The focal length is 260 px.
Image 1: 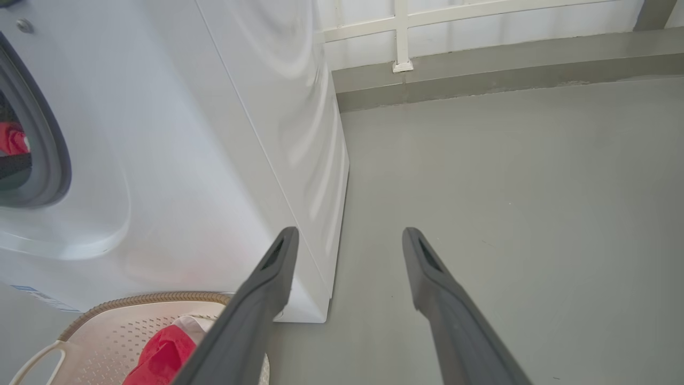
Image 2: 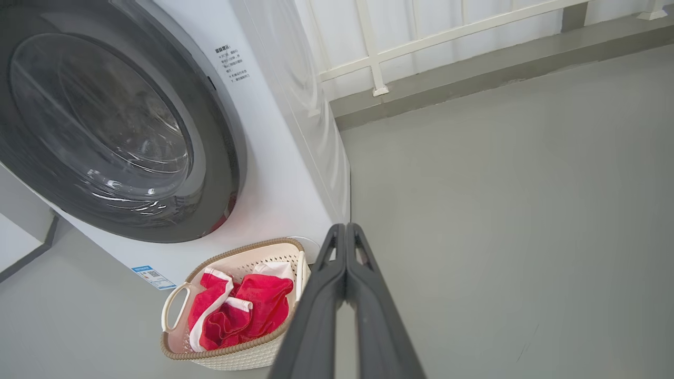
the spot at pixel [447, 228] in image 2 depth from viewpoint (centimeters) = 67
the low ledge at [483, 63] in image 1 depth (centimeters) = 94
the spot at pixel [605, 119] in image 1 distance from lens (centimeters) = 71
